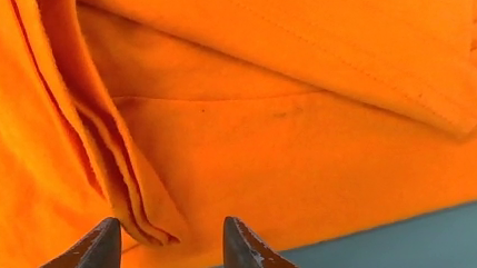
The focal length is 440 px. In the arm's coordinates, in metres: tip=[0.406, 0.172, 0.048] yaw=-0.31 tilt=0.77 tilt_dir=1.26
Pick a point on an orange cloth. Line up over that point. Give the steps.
Orange cloth: at (310, 72)
Spot straight below the gripper: (170, 224)
Error right in the picture: about 0.050 m
Error up in the picture: about 0.056 m
Picture right, in the arm's axes = (cos(yaw), sin(yaw)) = (cos(-0.31), sin(-0.31)) = (0.952, -0.305)
Picture up, in the arm's axes = (-sin(yaw), cos(yaw)) = (0.305, 0.952)
Move = error right * picture right + error up * picture up = 0.050 * (0.952, -0.305) + 0.056 * (0.305, 0.952) = (0.065, 0.038) m
New position = tip + move = (0.406, 0.172) + (0.065, 0.038) = (0.471, 0.210) m
Distance to move = sqrt(0.065^2 + 0.038^2) = 0.075 m
Lined up already (within 0.02 m)? 0.075 >= 0.02, so no
